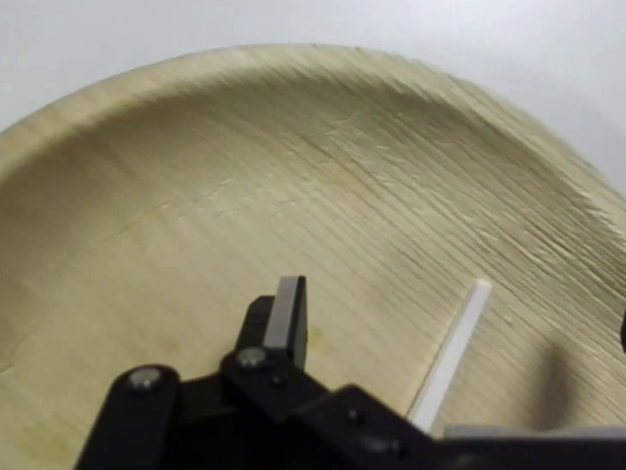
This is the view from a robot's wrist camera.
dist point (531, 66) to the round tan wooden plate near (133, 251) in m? 0.135 m.
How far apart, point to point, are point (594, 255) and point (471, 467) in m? 0.114 m.
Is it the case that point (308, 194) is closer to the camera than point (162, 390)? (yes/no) No.
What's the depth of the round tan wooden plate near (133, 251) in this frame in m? 0.182 m.
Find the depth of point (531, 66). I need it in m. 0.196 m.
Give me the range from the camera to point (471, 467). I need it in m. 0.083 m.
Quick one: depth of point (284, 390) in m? 0.108 m.
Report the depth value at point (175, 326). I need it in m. 0.186 m.
